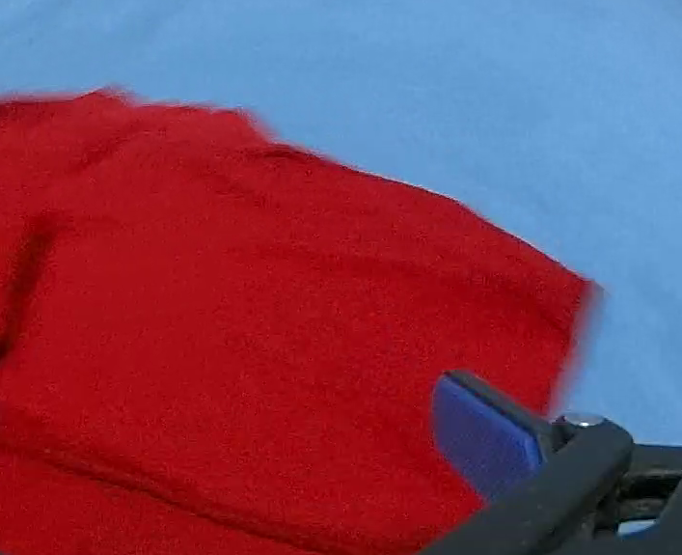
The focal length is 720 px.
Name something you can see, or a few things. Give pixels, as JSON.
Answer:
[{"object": "red garment", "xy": [197, 289]}]

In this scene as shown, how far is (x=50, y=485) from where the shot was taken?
0.757ft

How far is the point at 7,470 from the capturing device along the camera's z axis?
0.231 m

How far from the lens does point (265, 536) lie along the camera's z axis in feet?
0.753

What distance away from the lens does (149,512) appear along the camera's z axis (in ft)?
0.755

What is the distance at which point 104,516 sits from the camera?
227 mm

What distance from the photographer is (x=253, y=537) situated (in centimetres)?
22.9

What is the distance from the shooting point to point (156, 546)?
22.2 cm
